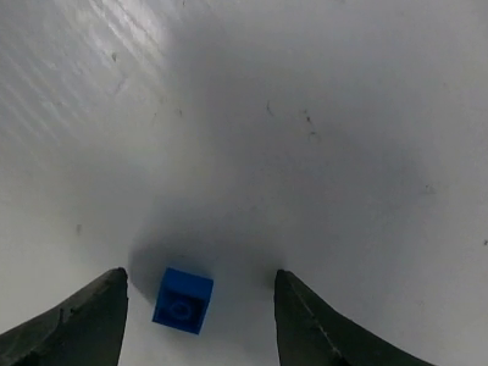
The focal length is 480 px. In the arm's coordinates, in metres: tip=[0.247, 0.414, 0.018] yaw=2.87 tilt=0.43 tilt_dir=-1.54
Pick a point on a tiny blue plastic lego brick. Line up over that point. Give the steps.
Tiny blue plastic lego brick: pixel (186, 292)
Spot straight below the gripper: (198, 281)
Offset right in the picture ≈ -0.004 m
Offset up in the picture ≈ -0.001 m
Picture right, in the arm's axes = (cos(yaw), sin(yaw)) = (cos(2.87), sin(2.87)) = (-0.963, 0.268)
Picture up, in the arm's axes = (-sin(yaw), cos(yaw)) = (-0.268, -0.963)
Move = offset right * picture right + offset up * picture up = -0.004 * (-0.963, 0.268) + (-0.001) * (-0.268, -0.963) = (0.004, 0.000) m
Goal = tip + move = (0.247, 0.414) + (0.004, 0.000) = (0.251, 0.414) m
Distance to move = sqrt(0.004^2 + 0.000^2) = 0.004 m
Lined up to begin with (within 0.02 m)? 0.004 < 0.02, so yes
